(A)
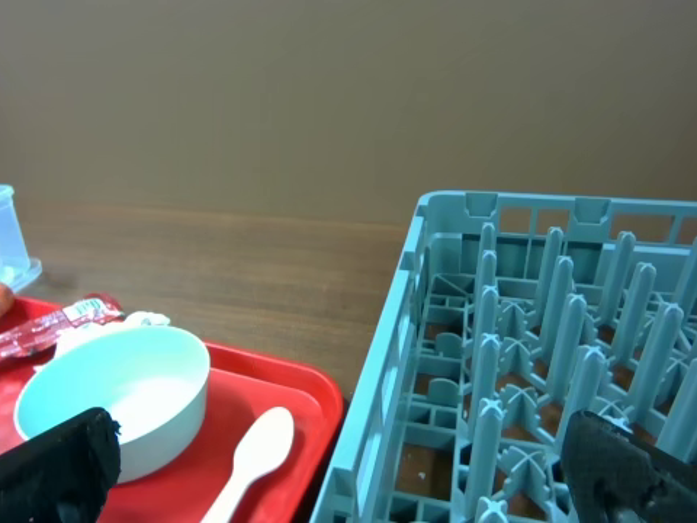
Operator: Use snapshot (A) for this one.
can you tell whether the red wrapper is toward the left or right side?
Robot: left
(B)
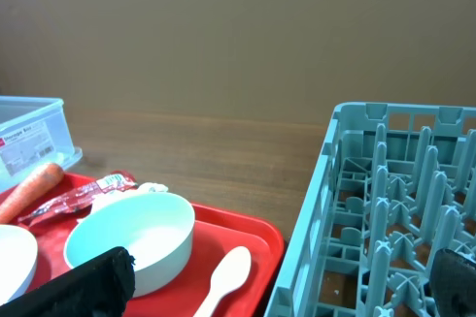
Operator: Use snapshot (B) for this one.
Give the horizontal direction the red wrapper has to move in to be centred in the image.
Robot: right
